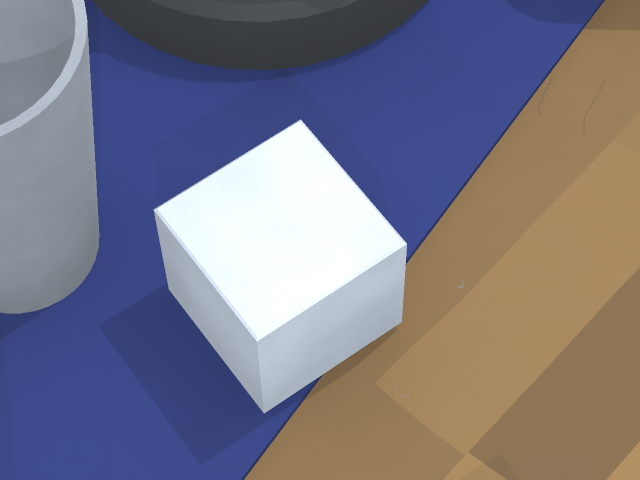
the cube at (282,264) depth estimate: 19.0 inches.
measured depth of point (407,232): 21.5 inches.
depth to point (359,247): 19.1 inches.
sensor-to-point (5,193) distance: 18.1 inches.
distance from point (632,233) to the cube at (282,264): 5.0 inches.
direct distance point (407,232)–point (274,397): 2.9 inches.
camera depth of point (409,249): 21.4 inches.
camera-to-point (632,233) distance: 21.6 inches.
